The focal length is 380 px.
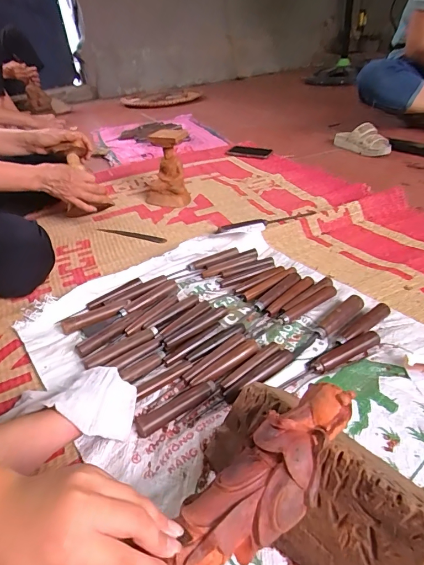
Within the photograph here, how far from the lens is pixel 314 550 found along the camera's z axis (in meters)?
0.320

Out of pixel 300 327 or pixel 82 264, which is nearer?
pixel 300 327

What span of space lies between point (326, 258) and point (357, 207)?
0.194 metres

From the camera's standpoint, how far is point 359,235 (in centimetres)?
79.9

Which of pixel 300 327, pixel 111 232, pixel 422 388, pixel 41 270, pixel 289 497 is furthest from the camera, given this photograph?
pixel 111 232

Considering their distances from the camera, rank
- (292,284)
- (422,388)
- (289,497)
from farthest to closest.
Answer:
(292,284), (422,388), (289,497)

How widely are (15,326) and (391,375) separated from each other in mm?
574

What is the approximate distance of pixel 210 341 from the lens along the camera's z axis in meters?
0.545

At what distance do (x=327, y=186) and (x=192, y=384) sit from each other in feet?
2.368

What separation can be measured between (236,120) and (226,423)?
63.74 inches

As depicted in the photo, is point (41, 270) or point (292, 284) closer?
point (292, 284)

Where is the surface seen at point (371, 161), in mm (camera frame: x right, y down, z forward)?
(501, -381, 1183)

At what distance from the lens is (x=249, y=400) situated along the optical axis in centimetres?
40.3

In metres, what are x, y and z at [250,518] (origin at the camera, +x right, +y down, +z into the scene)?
(0.029, 0.178, 0.284)

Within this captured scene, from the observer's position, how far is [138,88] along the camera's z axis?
8.376ft

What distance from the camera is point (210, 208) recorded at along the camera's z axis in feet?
3.209

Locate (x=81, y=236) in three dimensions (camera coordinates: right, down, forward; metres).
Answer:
(-0.311, -0.108, 0.896)

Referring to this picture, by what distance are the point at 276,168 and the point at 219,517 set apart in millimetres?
1044

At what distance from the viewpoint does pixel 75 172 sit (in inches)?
33.13

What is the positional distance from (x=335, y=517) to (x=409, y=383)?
0.218 m

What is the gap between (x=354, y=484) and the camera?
0.320m

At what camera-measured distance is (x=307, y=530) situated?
329 millimetres

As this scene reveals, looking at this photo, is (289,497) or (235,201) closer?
(289,497)
